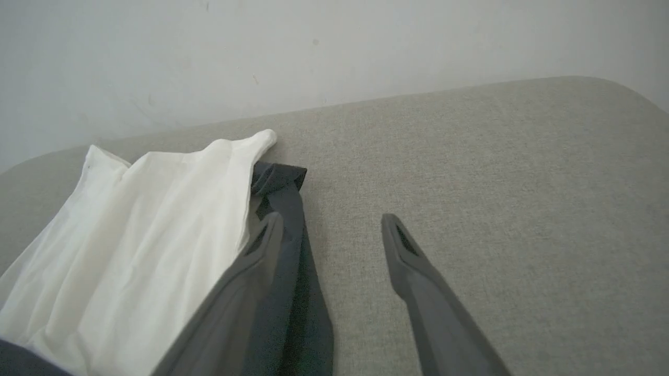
How far away does the spot at column 71, row 113 sit from the point where this was shot, in centimetres? The scene depth at the spot at column 71, row 113 is 53 cm.
How far away does the spot at column 500, row 172 sit from the point where this was shot, in centimetres? The scene depth at the spot at column 500, row 172 is 24 cm.
How far away does the spot at column 383, row 42 sit from the point where this was shot, in centimetres? The scene depth at the spot at column 383, row 42 is 43 cm.
How far away does the spot at column 380, row 280 sit from the point where this was shot, in centimetres? The scene depth at the spot at column 380, row 280 is 19 cm.
How far away does the spot at column 365, row 35 sit from the point where this was shot, in centimetres? The scene depth at the spot at column 365, row 35 is 42 cm.
